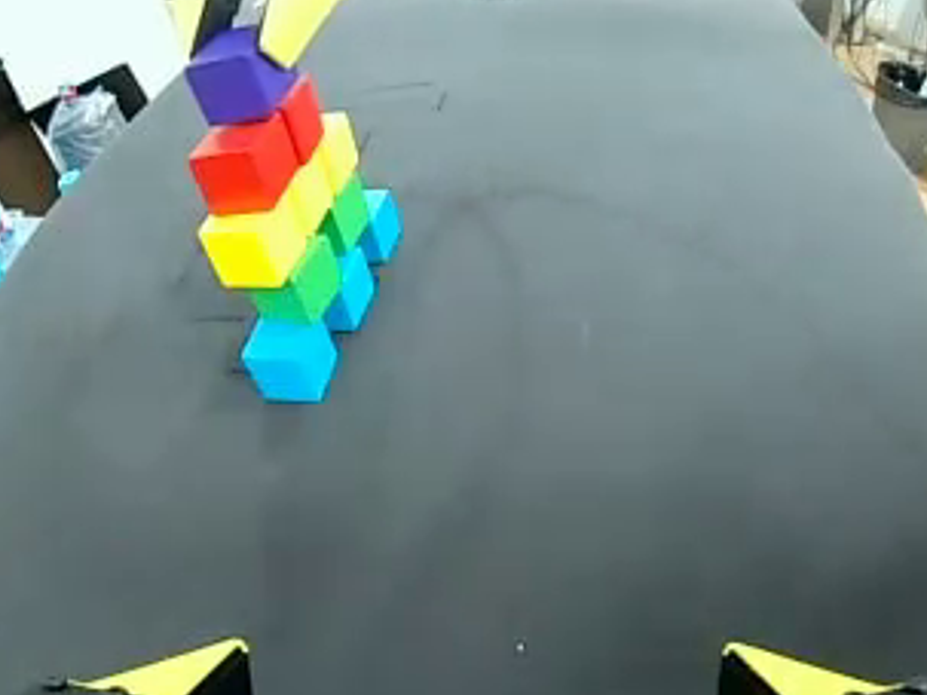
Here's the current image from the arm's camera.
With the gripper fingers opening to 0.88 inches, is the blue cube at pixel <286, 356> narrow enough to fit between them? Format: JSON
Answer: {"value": false}
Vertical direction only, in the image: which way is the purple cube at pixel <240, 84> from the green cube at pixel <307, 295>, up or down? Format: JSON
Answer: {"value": "up"}
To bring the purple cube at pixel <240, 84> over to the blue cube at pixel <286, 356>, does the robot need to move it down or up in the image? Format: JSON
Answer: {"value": "down"}
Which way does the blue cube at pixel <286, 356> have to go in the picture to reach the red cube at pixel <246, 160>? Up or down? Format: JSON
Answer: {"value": "up"}
